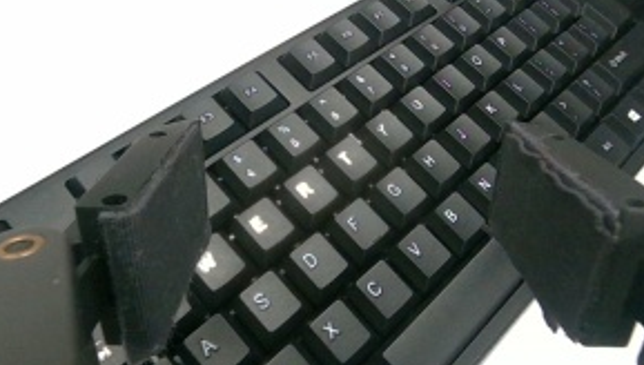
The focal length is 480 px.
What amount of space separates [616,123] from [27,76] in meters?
0.229

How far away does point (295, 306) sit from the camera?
13.7cm

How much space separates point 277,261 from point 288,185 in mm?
25

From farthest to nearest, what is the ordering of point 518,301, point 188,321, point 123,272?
point 518,301 > point 188,321 > point 123,272

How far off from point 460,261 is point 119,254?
0.115 metres

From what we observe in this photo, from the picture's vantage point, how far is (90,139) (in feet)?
0.559

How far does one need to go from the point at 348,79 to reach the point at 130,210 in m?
0.121

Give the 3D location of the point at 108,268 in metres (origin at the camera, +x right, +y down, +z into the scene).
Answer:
(-0.035, 0.014, 0.077)

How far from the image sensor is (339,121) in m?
0.171

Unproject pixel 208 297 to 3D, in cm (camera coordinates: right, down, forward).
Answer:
(-3.2, 3.3, 13.6)

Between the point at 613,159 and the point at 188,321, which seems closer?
the point at 188,321

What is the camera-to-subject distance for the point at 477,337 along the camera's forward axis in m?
0.145

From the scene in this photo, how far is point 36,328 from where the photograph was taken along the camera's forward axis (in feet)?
0.190

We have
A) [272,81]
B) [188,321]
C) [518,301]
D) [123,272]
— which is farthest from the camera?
[272,81]

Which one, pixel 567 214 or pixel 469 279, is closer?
pixel 567 214

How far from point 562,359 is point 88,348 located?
154 mm

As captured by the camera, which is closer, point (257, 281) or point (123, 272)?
point (123, 272)

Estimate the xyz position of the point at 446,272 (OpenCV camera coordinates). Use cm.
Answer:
(4.0, 2.9, 15.5)

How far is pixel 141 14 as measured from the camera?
20.3cm

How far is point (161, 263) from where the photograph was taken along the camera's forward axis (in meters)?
0.085

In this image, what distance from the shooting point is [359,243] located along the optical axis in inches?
5.90

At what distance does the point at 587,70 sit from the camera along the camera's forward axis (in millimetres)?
207

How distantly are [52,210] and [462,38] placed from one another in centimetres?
16.6
